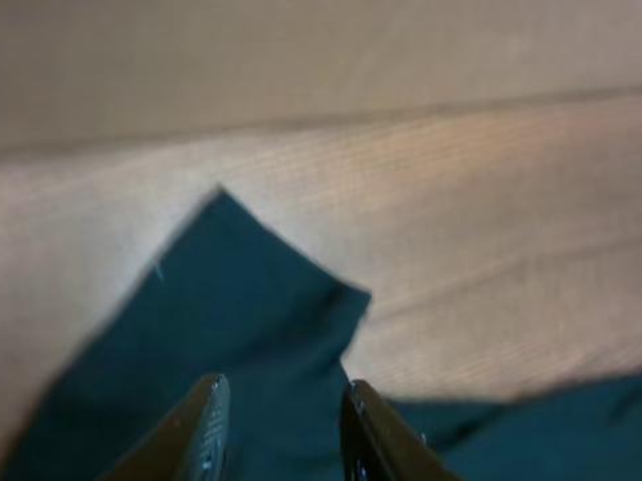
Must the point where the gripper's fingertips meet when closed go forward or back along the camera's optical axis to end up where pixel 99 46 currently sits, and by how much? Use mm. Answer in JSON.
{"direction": "forward", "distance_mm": 107}

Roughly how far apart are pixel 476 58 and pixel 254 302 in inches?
10.17

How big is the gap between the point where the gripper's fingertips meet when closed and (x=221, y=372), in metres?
0.205

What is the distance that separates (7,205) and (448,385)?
0.341 meters

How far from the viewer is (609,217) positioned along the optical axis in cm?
48.4

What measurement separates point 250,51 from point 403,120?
19.6cm

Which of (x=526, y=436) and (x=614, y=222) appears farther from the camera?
(x=614, y=222)

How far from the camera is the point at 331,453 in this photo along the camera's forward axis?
29.7 centimetres

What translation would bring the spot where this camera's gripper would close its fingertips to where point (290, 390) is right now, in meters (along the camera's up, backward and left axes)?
(-0.070, -0.203, 0.013)

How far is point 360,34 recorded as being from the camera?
26.8 cm

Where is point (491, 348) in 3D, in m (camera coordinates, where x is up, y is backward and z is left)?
(-0.091, -0.377, -0.143)

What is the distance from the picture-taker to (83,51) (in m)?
0.201

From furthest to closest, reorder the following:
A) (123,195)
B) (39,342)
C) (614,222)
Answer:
1. (614,222)
2. (123,195)
3. (39,342)

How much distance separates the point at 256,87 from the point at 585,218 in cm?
37.3

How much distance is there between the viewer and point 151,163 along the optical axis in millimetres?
301

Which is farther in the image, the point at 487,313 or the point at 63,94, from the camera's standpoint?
the point at 487,313

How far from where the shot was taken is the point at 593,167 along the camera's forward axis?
0.496 m

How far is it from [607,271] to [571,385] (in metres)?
0.132

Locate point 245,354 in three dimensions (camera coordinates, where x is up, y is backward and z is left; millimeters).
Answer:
(-78, -294, 52)

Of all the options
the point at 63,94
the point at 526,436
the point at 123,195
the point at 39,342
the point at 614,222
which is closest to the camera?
the point at 63,94

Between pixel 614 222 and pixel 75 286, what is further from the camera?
pixel 614 222

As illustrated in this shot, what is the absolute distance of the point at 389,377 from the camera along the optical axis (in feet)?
1.091

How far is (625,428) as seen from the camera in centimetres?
41.0

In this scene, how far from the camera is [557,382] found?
396 mm

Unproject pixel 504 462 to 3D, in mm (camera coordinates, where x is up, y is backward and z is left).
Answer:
(-173, -345, -142)

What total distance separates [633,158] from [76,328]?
599 mm

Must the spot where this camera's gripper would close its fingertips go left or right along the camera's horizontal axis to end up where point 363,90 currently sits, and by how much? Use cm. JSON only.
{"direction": "right", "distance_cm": 4.0}
